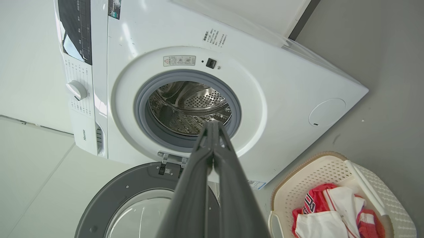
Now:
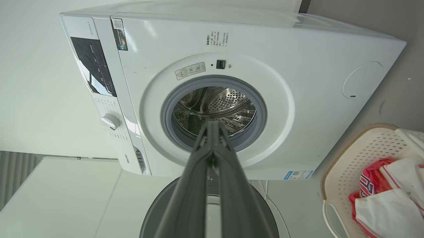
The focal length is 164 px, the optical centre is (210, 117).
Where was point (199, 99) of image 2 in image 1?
[177, 92]
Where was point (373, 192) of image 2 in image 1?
[314, 211]
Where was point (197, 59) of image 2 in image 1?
[190, 51]
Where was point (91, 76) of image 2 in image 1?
[66, 34]
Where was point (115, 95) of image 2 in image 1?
[90, 63]
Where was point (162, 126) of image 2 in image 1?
[133, 109]
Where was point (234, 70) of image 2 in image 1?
[222, 73]
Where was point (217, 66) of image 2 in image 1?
[207, 64]
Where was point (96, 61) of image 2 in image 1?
[79, 20]
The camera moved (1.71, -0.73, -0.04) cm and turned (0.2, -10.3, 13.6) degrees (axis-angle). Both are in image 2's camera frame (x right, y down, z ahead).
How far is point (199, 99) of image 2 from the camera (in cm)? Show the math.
Match in image 1: (177, 92)
Lens distortion: small
Corrected for the turn = (177, 92) rotated by (-0.2, 10.3, -13.6) degrees = (202, 98)
Disparity in x = 202 - 199 = 3 px, too small to triangulate
Depth ≈ 93.5 cm
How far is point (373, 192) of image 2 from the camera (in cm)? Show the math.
Match in image 1: (314, 211)
Lens distortion: too large to triangulate
Depth ≈ 39.9 cm
